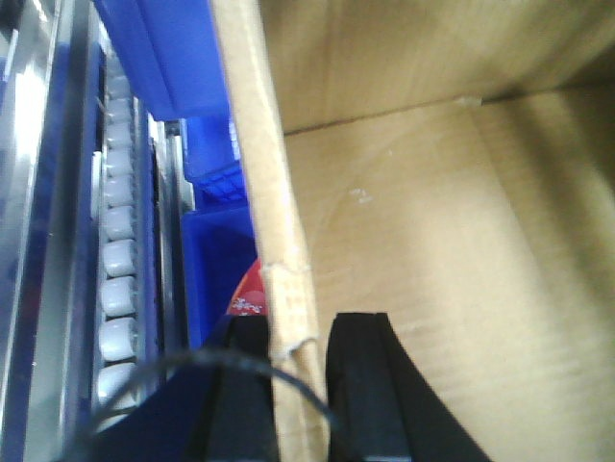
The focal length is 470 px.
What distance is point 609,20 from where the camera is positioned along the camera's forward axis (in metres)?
0.275

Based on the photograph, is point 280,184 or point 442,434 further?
point 280,184

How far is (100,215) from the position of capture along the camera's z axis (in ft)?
1.542

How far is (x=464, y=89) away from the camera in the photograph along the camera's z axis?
1.055ft

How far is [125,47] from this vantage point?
0.413 metres

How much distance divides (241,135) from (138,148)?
46.2cm

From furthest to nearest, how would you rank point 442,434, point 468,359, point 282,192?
point 468,359, point 282,192, point 442,434

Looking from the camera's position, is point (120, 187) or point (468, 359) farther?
point (120, 187)

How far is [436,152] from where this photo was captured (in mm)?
319

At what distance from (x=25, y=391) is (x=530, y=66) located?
427 mm

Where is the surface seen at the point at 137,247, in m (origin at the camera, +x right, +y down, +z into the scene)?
(-0.155, 0.037, 0.468)

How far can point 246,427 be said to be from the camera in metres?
0.075

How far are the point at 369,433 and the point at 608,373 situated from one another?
27.6cm

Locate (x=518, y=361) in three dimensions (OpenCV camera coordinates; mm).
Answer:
(127, 86, 272)

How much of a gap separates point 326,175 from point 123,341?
0.763 feet

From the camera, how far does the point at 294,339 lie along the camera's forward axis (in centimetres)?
8.8

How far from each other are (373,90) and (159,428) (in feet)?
0.844

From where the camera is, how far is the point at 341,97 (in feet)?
0.962

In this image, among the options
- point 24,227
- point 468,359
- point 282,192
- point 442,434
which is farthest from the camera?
point 24,227

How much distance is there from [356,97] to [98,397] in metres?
0.310

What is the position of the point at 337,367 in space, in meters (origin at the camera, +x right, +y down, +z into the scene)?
(0.008, 0.029, 0.087)

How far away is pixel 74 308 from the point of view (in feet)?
1.333

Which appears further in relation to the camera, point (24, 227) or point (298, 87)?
point (24, 227)
